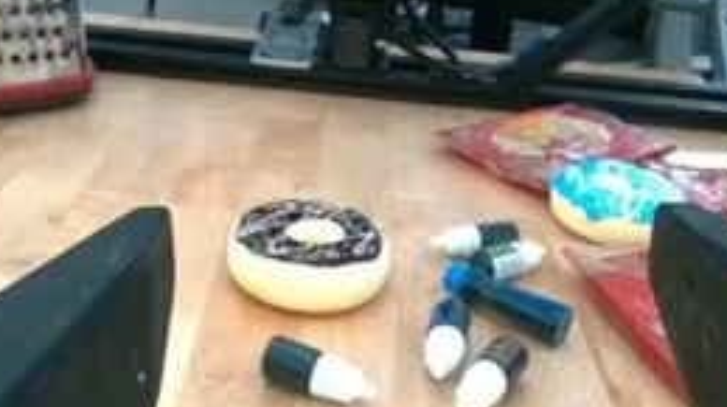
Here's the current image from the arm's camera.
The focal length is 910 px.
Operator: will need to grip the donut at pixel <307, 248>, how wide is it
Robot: 7.9 cm.
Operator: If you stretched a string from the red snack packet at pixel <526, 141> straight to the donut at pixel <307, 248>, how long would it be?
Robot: 27.2 cm.
